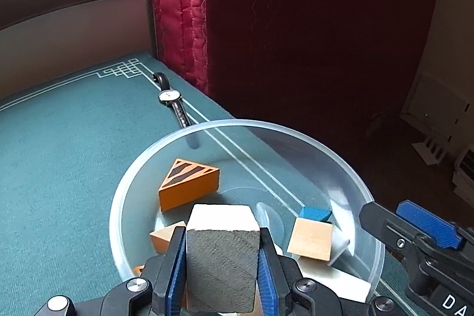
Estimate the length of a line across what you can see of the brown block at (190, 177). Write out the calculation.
Physical size ≈ 5.4 cm
Opposite edges: (158, 189), (216, 168)
Apparent size = √((216 − 158)² + (189 − 168)²) = 62 px
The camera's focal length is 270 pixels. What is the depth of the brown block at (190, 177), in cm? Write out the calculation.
Distance = focal length × physical size ÷ apparent size = 270 × 5.4 ÷ 62 = 23.5 cm
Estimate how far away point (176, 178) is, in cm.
22.3
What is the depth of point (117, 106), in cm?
34.8
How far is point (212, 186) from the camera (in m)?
0.24
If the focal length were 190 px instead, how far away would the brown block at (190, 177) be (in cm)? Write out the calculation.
Distance = focal length × physical size ÷ apparent size = 190 × 5.4 ÷ 62 = 16.5 cm
